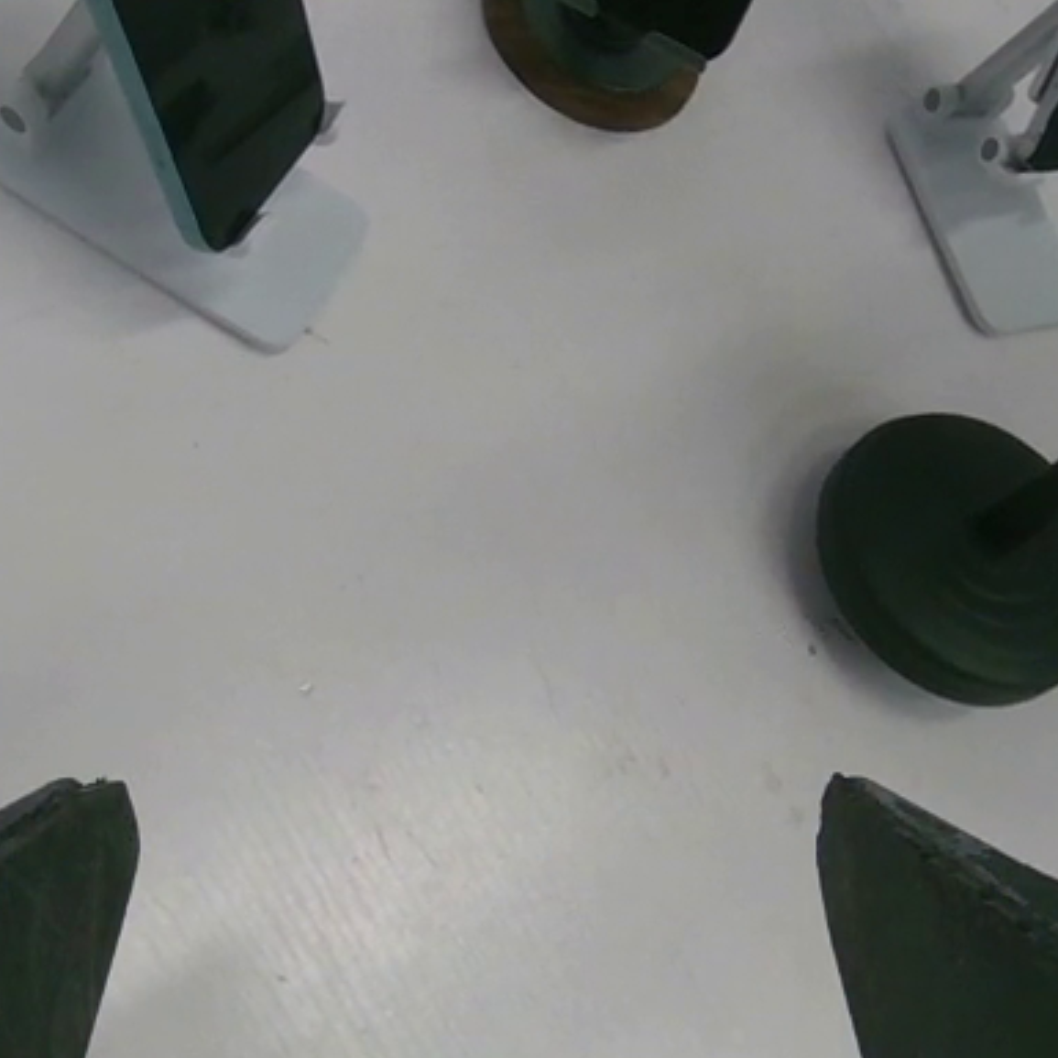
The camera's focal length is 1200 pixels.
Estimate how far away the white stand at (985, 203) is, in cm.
50.0
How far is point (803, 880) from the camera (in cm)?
40.0
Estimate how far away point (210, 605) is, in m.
0.354
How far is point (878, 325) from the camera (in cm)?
48.2
